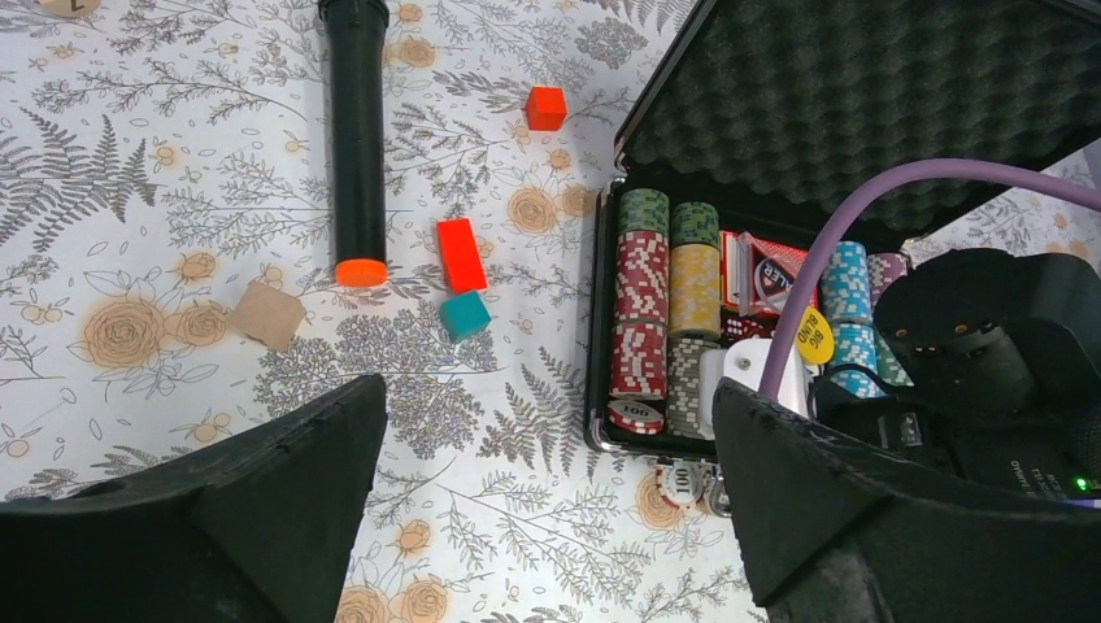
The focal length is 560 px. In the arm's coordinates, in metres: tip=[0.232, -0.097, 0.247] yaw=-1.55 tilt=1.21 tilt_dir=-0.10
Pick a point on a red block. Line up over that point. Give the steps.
Red block: at (464, 271)
Spot straight below the gripper: (440, 454)
Gap right in the picture ≈ 0.007 m
Gap up in the picture ≈ 0.124 m
Picture right, in the arm's axes = (cos(yaw), sin(yaw)) = (cos(-1.55), sin(-1.55)) = (0.021, -1.000)
Picture up, in the arm's axes = (-sin(yaw), cos(yaw)) = (1.000, 0.021)
Move = gap right × picture right + gap up × picture up = 0.007 × (0.021, -1.000) + 0.124 × (1.000, 0.021) = (0.124, -0.004) m
Goal = tip + move = (0.232, -0.097) + (0.124, -0.004) = (0.356, -0.101) m
Distance to move = √(0.124² + (-0.004)²) = 0.124 m
Already lined up (within 0.02 m)? 0.124 ≥ 0.02, so no
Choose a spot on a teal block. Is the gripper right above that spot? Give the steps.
Teal block: at (464, 314)
Spot straight below the gripper: (440, 454)
Gap right in the picture ≈ 0.007 m
Gap up in the picture ≈ 0.090 m
Picture right, in the arm's axes = (cos(yaw), sin(yaw)) = (cos(-1.55), sin(-1.55)) = (0.021, -1.000)
Picture up, in the arm's axes = (-sin(yaw), cos(yaw)) = (1.000, 0.021)
Move = gap right × picture right + gap up × picture up = 0.007 × (0.021, -1.000) + 0.090 × (1.000, 0.021) = (0.090, -0.005) m
Goal = tip + move = (0.232, -0.097) + (0.090, -0.005) = (0.322, -0.102) m
Distance to move = √(0.090² + (-0.005)²) = 0.090 m
Lined up (within 0.02 m)? 0.090 ≥ 0.02, so no
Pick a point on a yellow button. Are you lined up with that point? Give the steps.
Yellow button: at (816, 336)
Spot straight below the gripper: (440, 454)
Gap right in the picture ≈ 0.275 m
Gap up in the picture ≈ 0.091 m
Picture right, in the arm's axes = (cos(yaw), sin(yaw)) = (cos(-1.55), sin(-1.55)) = (0.021, -1.000)
Picture up, in the arm's axes = (-sin(yaw), cos(yaw)) = (1.000, 0.021)
Move = gap right × picture right + gap up × picture up = 0.275 × (0.021, -1.000) + 0.091 × (1.000, 0.021) = (0.097, -0.273) m
Goal = tip + move = (0.232, -0.097) + (0.097, -0.273) = (0.329, -0.370) m
Distance to move = √(0.097² + (-0.273)²) = 0.290 m
Lined up (within 0.02 m)? 0.290 ≥ 0.02, so no
